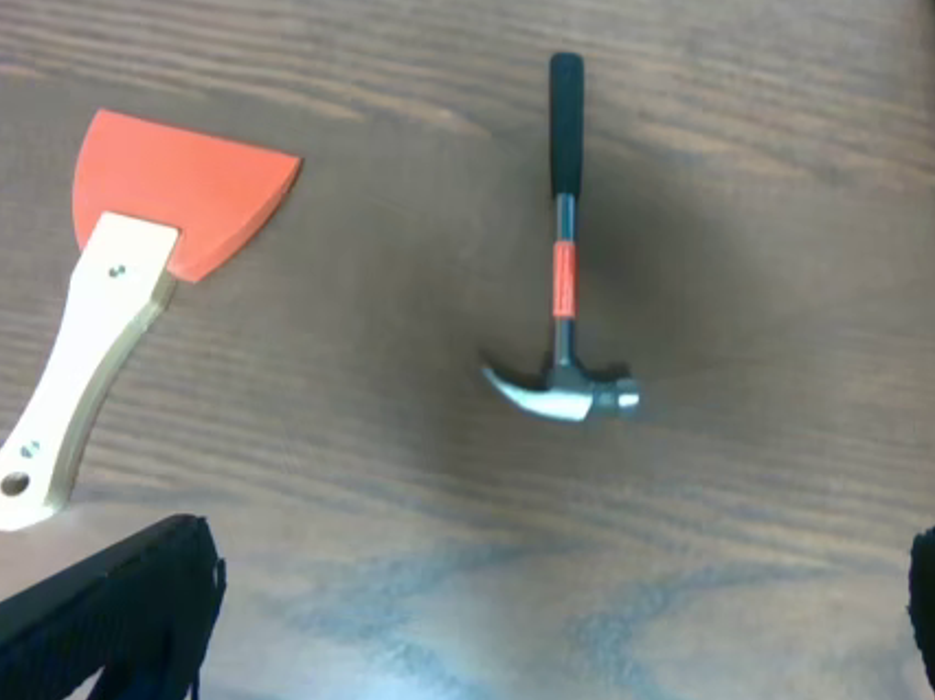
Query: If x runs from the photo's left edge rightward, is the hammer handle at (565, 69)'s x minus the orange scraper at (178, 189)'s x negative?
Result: no
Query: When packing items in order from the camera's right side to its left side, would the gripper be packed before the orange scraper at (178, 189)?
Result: yes
